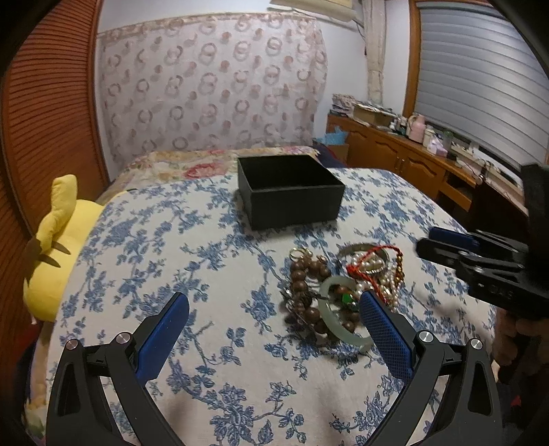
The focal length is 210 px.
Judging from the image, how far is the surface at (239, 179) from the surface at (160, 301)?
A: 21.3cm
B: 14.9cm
A

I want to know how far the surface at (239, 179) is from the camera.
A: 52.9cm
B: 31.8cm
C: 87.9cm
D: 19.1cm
B

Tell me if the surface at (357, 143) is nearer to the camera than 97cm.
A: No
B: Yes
A

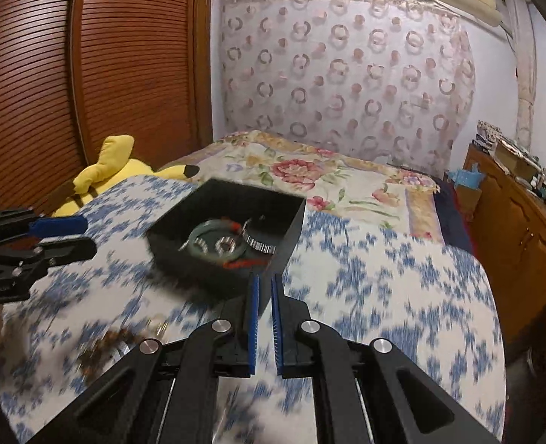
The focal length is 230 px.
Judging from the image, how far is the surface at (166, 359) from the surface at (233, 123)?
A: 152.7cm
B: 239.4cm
B

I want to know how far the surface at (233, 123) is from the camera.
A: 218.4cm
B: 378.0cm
A

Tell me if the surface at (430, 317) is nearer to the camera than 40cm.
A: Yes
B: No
A

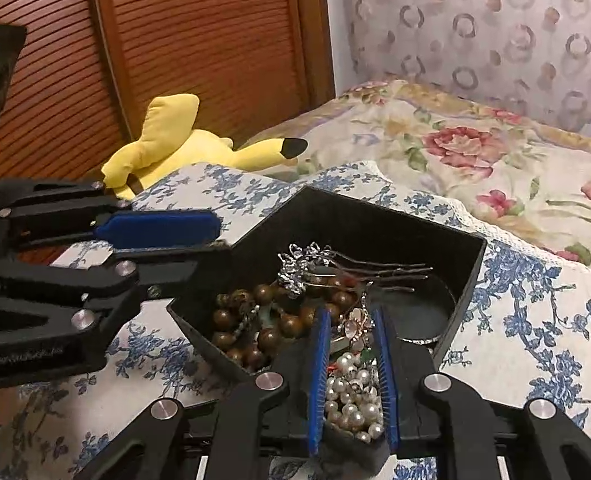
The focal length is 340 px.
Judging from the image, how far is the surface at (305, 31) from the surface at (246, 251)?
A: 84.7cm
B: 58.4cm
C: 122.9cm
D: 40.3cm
C

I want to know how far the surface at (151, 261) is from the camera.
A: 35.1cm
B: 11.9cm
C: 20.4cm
B

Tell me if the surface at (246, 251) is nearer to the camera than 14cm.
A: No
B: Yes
A

